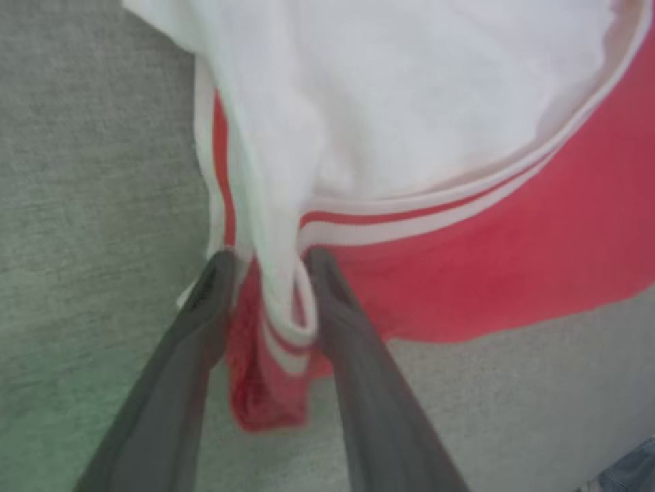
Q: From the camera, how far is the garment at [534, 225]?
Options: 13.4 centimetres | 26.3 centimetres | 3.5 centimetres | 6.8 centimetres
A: 13.4 centimetres
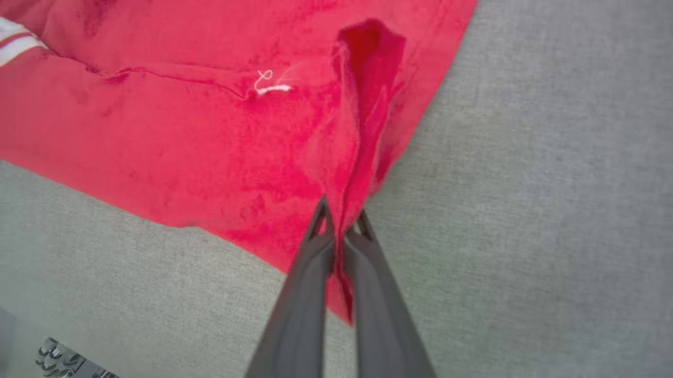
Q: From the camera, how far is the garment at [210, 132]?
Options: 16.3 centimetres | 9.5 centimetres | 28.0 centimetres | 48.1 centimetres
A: 16.3 centimetres
